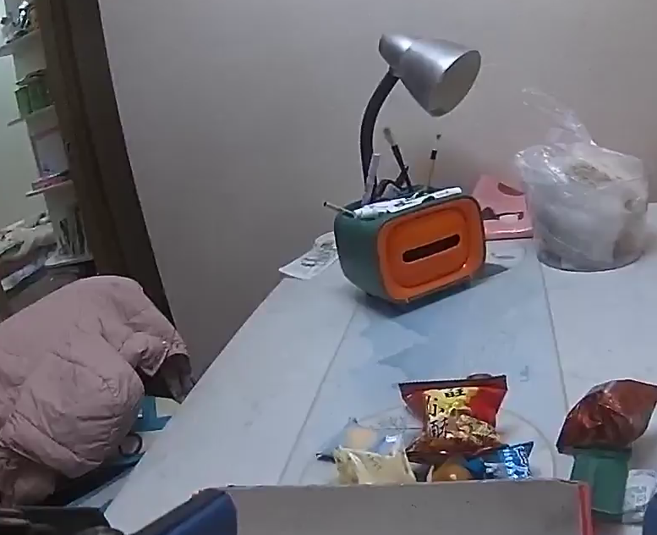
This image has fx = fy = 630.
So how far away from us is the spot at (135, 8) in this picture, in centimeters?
139.2 cm

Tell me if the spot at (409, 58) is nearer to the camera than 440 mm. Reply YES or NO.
NO

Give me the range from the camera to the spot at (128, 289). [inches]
54.2 in

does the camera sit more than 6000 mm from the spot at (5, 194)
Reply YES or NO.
NO

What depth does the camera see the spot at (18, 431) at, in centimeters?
110.2 cm

